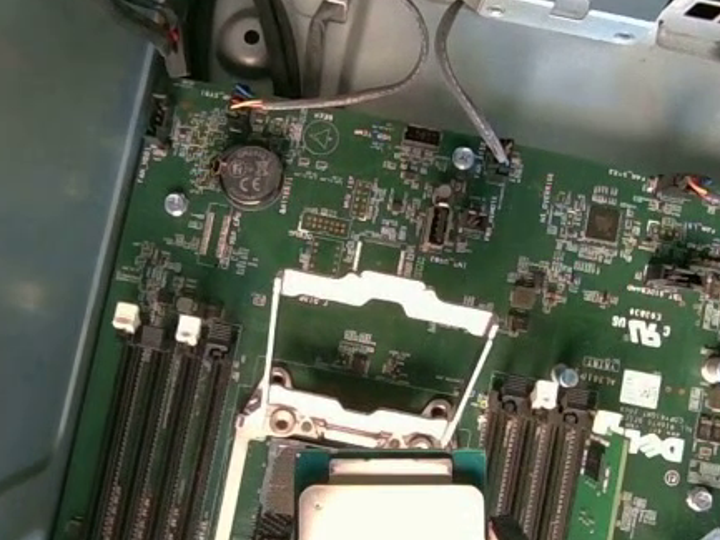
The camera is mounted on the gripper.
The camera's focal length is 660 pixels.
The spot at pixel (x=499, y=5) vs the spot at pixel (x=659, y=469): is the first one farther from the camera?
(A) Yes
(B) No
(B) No
How far back from the lens is the spot at pixel (x=118, y=289)?
(A) 13 cm
(B) 22 cm
(C) 40 cm
(B) 22 cm
What's the depth of the spot at pixel (x=374, y=396) in this frame?
(A) 45 cm
(B) 90 cm
(C) 22 cm
(C) 22 cm
